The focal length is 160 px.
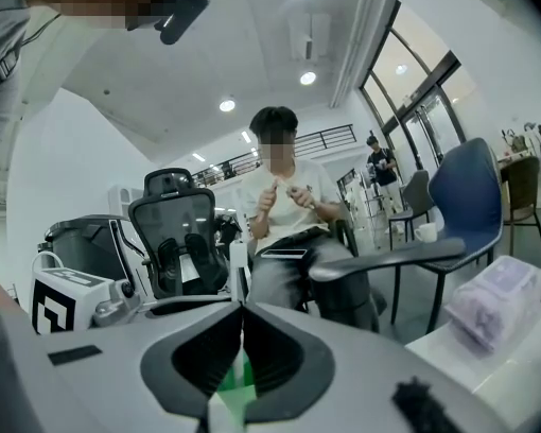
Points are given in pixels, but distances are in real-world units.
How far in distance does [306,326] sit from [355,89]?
271.06 inches

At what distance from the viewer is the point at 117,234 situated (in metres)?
0.860

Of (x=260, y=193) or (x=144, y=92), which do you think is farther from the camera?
(x=144, y=92)

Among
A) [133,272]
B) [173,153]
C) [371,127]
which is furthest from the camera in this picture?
[173,153]

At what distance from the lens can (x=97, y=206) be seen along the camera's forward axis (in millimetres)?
1512

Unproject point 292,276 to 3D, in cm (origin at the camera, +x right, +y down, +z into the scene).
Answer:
(6.8, 18.0, 46.8)

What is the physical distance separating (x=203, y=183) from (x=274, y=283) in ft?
20.173

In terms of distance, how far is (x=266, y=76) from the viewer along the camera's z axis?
4.034 meters

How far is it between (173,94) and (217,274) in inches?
209.85

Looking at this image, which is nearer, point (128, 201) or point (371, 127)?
point (128, 201)

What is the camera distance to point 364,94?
4417mm

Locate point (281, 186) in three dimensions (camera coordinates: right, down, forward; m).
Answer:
(0.053, -0.139, 0.739)

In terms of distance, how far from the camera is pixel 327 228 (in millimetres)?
753

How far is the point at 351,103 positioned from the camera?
16.055 ft

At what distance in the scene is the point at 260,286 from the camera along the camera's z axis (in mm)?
419

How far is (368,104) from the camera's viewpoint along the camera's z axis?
14.591 ft

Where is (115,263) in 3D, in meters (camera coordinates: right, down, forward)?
(-1.074, 0.330, 0.780)

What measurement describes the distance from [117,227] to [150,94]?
4781mm

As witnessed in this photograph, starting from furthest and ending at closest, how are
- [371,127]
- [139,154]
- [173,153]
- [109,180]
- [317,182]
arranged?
[173,153] → [371,127] → [139,154] → [109,180] → [317,182]

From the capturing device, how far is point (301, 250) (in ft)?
1.953

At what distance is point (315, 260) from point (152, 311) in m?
0.448

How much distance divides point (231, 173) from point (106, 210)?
4407 mm

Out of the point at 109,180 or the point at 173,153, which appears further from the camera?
the point at 173,153
